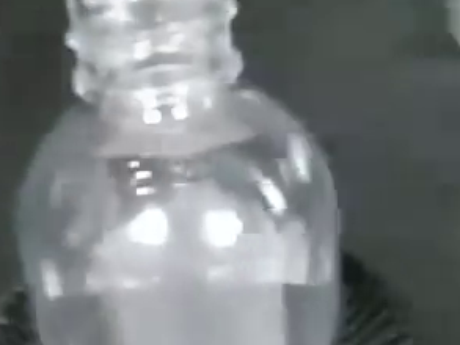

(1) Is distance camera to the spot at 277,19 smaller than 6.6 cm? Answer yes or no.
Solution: no
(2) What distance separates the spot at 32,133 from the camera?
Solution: I'd estimate 12.3 cm.
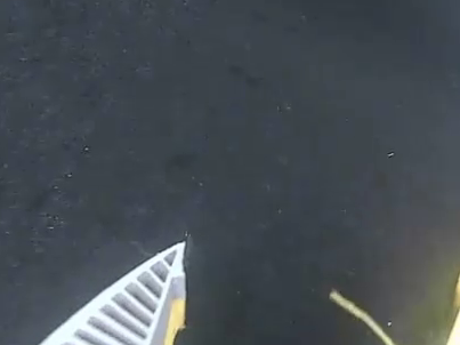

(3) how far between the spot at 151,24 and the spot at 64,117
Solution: I'd say 6.7 cm.
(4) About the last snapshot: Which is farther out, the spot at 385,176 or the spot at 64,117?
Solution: The spot at 385,176 is more distant.
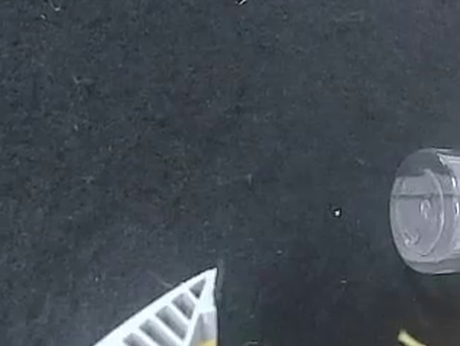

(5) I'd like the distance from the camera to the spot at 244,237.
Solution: Looks like 22.8 cm.
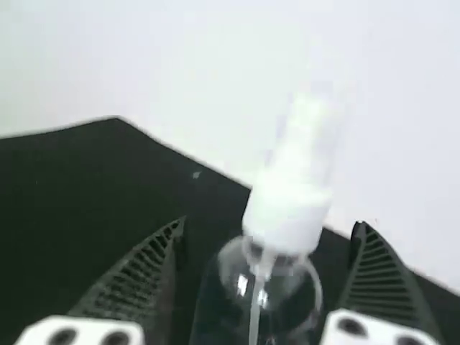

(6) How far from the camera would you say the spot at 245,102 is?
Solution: Looks like 35.0 cm.
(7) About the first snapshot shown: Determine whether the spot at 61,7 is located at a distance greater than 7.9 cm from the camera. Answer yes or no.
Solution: yes
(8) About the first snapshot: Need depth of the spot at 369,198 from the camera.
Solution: About 12.6 cm from the camera.
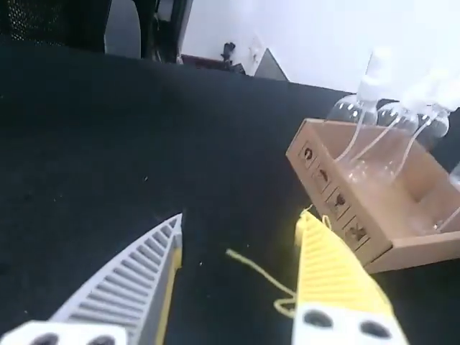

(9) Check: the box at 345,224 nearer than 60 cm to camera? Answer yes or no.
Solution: yes
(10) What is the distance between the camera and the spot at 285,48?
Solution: Around 136.2 cm.
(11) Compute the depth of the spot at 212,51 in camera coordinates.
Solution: I'd say 188.4 cm.
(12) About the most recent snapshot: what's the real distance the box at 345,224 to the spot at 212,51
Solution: About 176.8 cm apart.
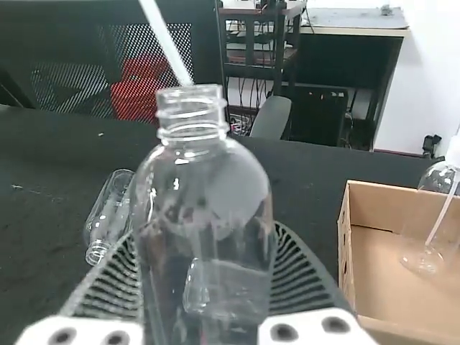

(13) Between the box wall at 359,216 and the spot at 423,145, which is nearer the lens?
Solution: Going with the box wall at 359,216.
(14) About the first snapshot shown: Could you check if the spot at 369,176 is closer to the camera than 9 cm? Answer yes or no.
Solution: no
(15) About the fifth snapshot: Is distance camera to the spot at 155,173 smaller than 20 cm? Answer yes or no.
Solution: no
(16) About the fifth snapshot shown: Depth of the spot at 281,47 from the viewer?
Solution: I'd estimate 139.3 cm.
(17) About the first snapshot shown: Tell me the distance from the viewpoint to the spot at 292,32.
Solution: 11.3 cm from the camera.
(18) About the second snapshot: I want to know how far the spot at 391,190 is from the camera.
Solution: Around 27.8 cm.
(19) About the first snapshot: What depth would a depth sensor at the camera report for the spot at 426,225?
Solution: Maybe 12.8 cm.
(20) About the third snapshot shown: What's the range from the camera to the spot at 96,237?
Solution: About 21.7 cm.
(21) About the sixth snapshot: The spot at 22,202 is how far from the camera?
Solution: It's about 36.3 cm away.
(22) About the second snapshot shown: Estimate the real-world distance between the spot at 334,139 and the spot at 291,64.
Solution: They're about 4.8 cm apart.
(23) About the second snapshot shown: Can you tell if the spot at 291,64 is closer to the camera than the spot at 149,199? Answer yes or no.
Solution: no
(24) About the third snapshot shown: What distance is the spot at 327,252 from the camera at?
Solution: It's roughly 23.1 cm from the lens.
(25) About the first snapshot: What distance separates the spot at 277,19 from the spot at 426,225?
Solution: approx 4.7 cm
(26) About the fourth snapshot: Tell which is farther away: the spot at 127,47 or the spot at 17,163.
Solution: The spot at 127,47 is the more distant one.
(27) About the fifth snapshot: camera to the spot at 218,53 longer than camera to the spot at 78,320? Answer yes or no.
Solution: yes
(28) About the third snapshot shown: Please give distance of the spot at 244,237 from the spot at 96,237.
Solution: Roughly 4.9 cm.
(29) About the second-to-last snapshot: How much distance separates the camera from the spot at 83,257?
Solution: 23.2 cm or so.
